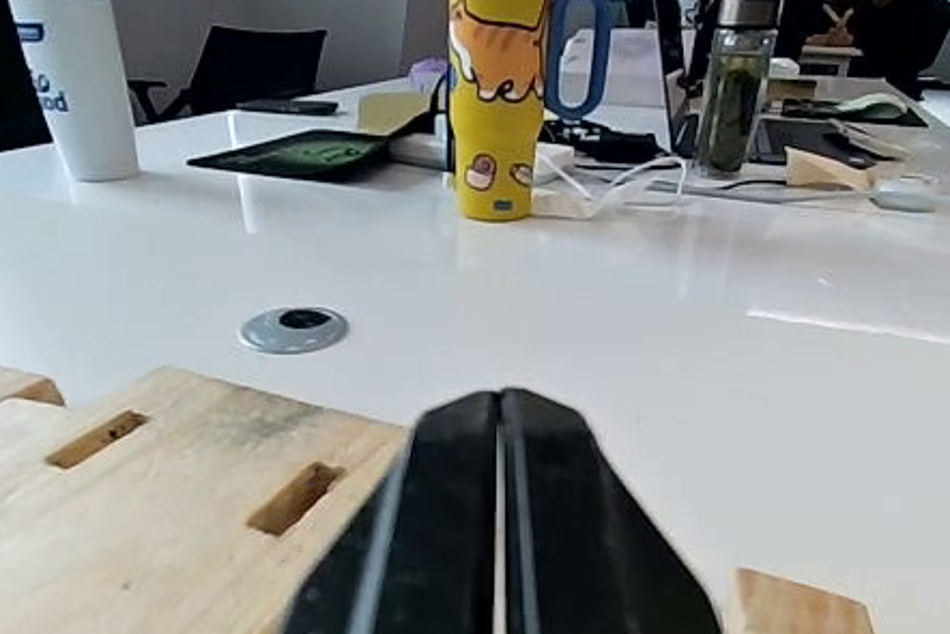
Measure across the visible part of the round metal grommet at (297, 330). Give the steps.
Physical span ≈ 5.9 cm
Edges: (239, 330), (347, 330)
Span in pixels = 347 - 239 = 108 px
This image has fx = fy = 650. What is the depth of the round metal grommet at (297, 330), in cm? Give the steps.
Depth = focal length * physical span / span in pixels = 650 * 5.9 / 108 = 35.5 cm
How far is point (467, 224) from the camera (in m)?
0.564
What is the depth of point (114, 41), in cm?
63.4
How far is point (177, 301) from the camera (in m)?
0.401
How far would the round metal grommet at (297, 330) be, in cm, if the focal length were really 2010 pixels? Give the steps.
Depth = focal length * physical span / span in pixels = 2010 * 5.9 / 108 = 109.8 cm
